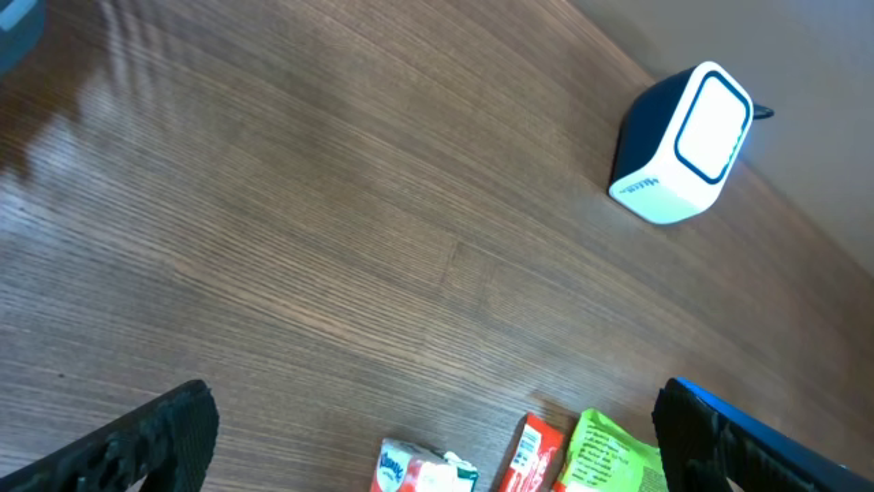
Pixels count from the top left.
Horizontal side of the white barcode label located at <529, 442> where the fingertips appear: left
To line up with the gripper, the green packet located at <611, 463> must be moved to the left in this image.
